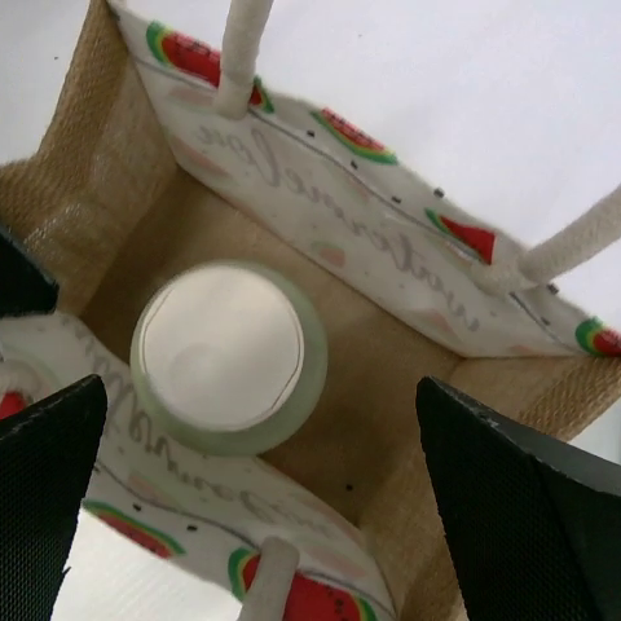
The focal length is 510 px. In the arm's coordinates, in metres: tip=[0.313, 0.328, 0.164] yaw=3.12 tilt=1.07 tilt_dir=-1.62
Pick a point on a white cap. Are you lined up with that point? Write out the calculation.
White cap: at (221, 342)
Going straight down, the gripper lands at: (259, 383)
Gap right in the picture ≈ -0.010 m
Gap up in the picture ≈ 0.011 m
Picture right, in the arm's axes = (cos(yaw), sin(yaw)) = (cos(3.12), sin(3.12)) = (-1.000, 0.022)
Picture up, in the arm's axes = (-sin(yaw), cos(yaw)) = (-0.022, -1.000)
Move = gap right * picture right + gap up * picture up = -0.010 * (-1.000, 0.022) + 0.011 * (-0.022, -1.000) = (0.010, -0.011) m
New position = tip + move = (0.313, 0.328) + (0.010, -0.011) = (0.323, 0.317) m
Length of the move = sqrt(0.010^2 + (-0.011)^2) = 0.015 m
Lined up (within 0.02 m)? 0.015 < 0.02, so yes
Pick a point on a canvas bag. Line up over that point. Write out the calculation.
Canvas bag: at (100, 203)
Going straight down, the gripper lands at: (259, 383)
Gap right in the picture ≈ -0.060 m
Gap up in the picture ≈ 0.070 m
Picture right, in the arm's axes = (cos(yaw), sin(yaw)) = (cos(3.12), sin(3.12)) = (-1.000, 0.022)
Picture up, in the arm's axes = (-sin(yaw), cos(yaw)) = (-0.022, -1.000)
Move = gap right * picture right + gap up * picture up = -0.060 * (-1.000, 0.022) + 0.070 * (-0.022, -1.000) = (0.058, -0.071) m
New position = tip + move = (0.313, 0.328) + (0.058, -0.071) = (0.371, 0.257) m
Length of the move = sqrt(0.058^2 + (-0.071)^2) = 0.092 m
Already lined up (within 0.02 m)? 0.092 >= 0.02, so no
